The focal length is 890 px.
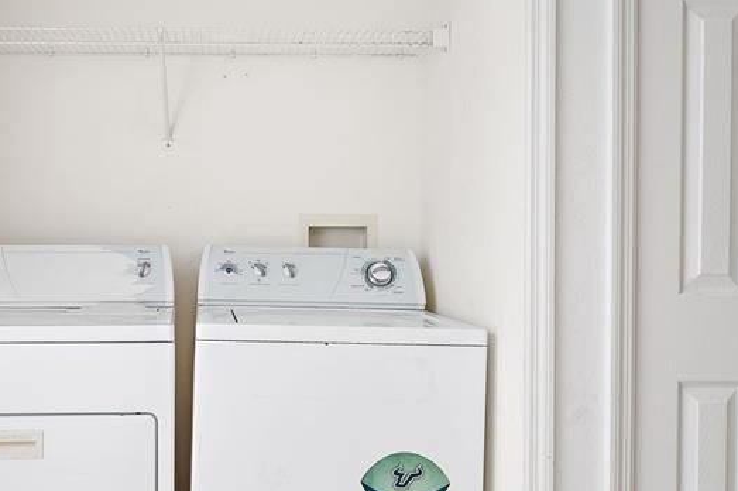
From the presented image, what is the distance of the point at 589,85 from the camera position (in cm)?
179

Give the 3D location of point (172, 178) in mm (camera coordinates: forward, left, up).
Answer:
(2508, 562, 192)

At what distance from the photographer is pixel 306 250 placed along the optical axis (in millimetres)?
2384

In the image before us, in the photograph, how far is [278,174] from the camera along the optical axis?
8.41 feet

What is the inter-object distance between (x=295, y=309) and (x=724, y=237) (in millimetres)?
997

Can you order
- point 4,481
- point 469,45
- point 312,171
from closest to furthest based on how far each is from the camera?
point 4,481 < point 469,45 < point 312,171

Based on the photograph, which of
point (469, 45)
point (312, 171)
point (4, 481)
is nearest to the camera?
point (4, 481)

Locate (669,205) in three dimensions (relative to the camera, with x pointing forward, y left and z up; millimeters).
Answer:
(1806, -562, 77)

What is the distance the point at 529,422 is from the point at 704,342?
36 cm

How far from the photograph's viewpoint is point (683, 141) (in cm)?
181

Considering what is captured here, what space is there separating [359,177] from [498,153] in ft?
2.43

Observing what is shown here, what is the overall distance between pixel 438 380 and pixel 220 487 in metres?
0.50

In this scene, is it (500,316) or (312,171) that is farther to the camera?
(312,171)

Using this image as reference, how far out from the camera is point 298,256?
2369 millimetres

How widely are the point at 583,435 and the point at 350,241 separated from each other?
101 centimetres

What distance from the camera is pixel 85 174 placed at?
8.10ft

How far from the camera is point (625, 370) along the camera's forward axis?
5.87 ft

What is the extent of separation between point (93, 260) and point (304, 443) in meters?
0.79

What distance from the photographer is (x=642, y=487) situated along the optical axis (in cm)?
181

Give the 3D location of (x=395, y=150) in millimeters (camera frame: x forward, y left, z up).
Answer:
(2615, -71, 274)

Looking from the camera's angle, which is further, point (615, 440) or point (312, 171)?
point (312, 171)

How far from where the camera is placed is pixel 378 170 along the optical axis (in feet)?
8.56

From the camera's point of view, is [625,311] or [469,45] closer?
[625,311]
